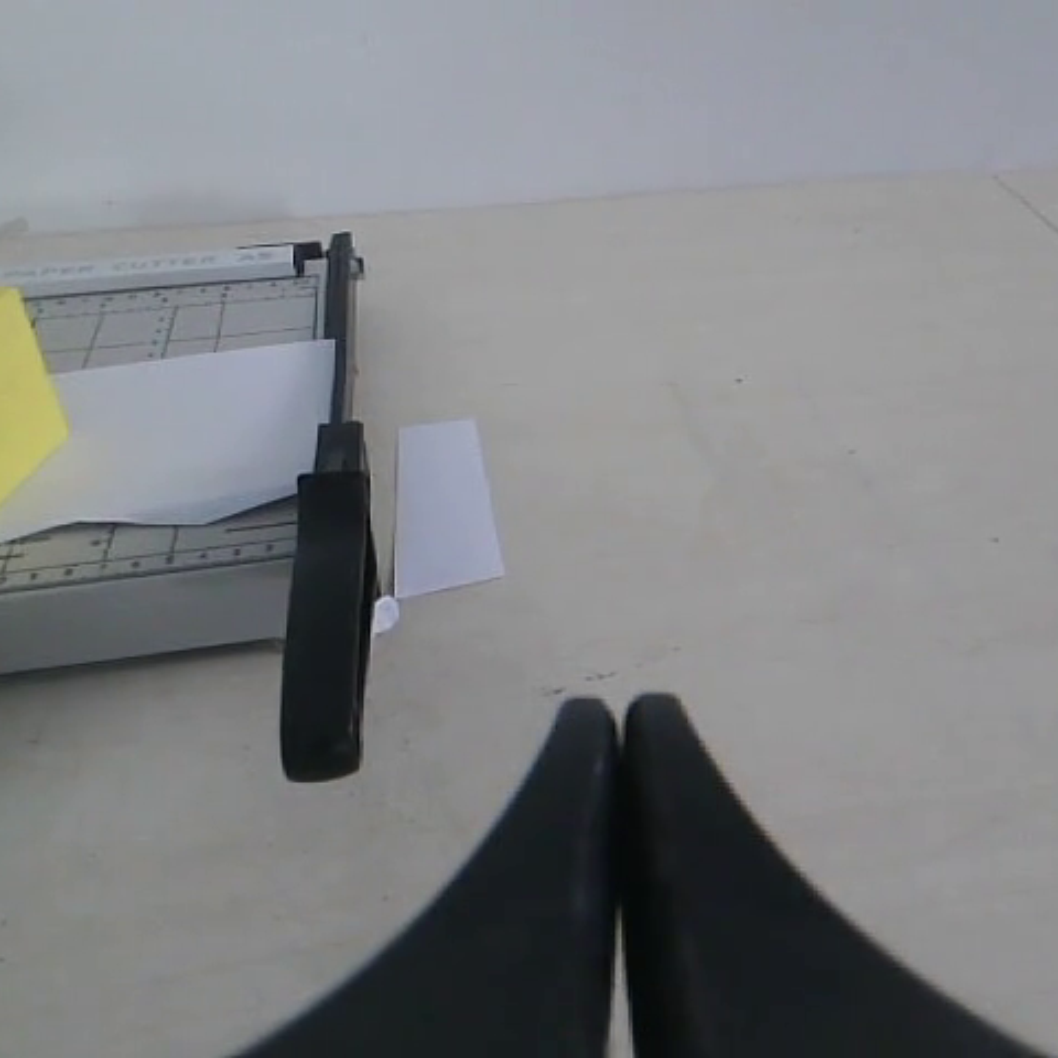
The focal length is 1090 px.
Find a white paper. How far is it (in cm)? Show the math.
Location: (444, 534)
Opposite edges: (398, 514), (489, 497)
Apparent size = sqrt((489 - 398)**2 + (514 - 497)**2) = 93 px
Real size ~ 3.6 cm
Depth = focal length * real size / apparent size = 1090 * 3.6 / 93 = 42.2 cm
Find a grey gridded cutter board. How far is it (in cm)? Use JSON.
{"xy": [78, 594], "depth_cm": 33.9}
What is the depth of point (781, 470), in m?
0.45
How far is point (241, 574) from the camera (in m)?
0.35
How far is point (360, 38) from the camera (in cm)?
59.7
